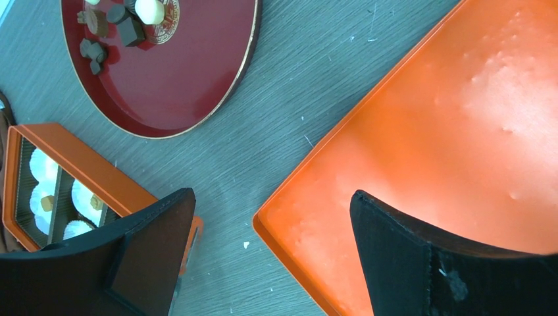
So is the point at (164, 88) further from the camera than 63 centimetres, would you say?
No.
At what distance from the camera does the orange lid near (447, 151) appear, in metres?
0.244 metres.
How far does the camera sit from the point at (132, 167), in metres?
0.415 metres.
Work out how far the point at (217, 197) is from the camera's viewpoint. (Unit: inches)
14.1 inches.
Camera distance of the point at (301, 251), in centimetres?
32.1 centimetres.
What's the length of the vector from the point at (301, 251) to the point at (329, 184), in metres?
0.086 metres.
